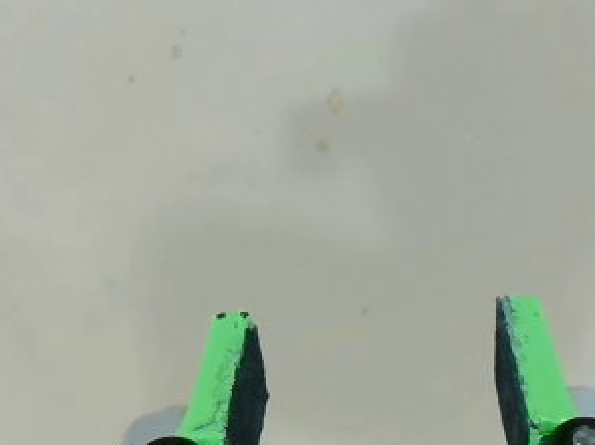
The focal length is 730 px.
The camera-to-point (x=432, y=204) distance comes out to 34.8 centimetres.
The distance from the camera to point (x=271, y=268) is 36.9 centimetres.
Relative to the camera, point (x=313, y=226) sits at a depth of 35.9 centimetres.
